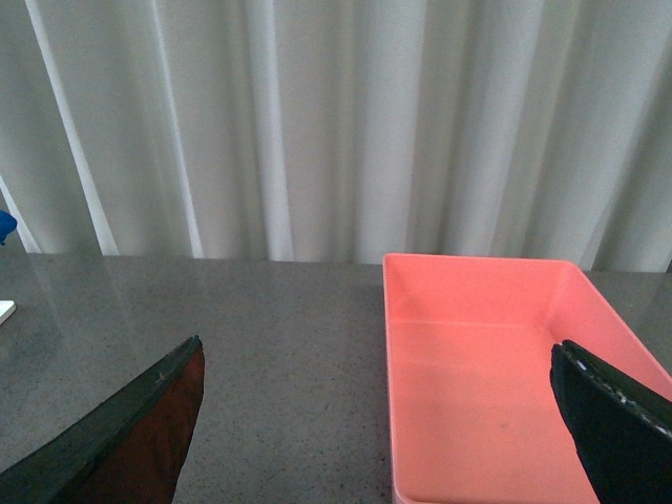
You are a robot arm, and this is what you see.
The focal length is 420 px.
**So which is further, the surface at column 222, row 371 or the surface at column 198, row 266?**
The surface at column 198, row 266

**If you measured from the camera, how much farther would the surface at column 236, row 201 be than the bin at pixel column 494, row 390 in centimeters?**
25.6 cm

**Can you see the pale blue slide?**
No

**At what distance from the camera does the surface at column 550, row 307 appear in centimeters?**
55.0 cm

